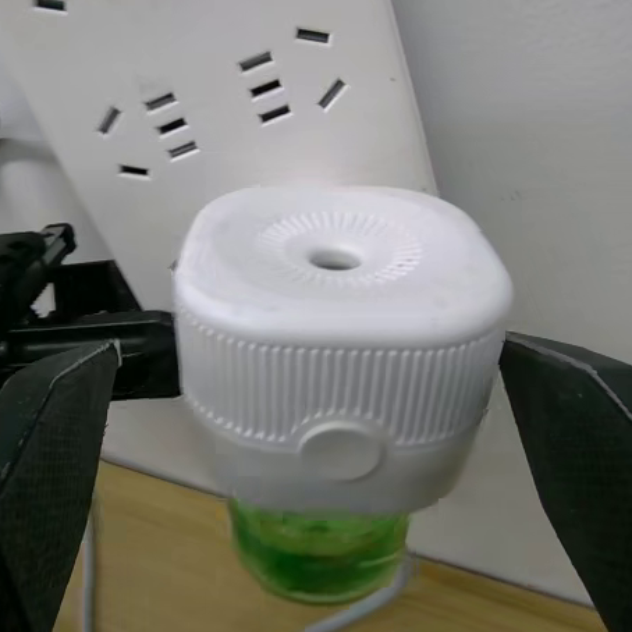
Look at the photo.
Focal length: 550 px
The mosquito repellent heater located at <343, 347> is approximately 2.0 in in width.
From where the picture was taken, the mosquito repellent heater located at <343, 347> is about 3.0 in away.
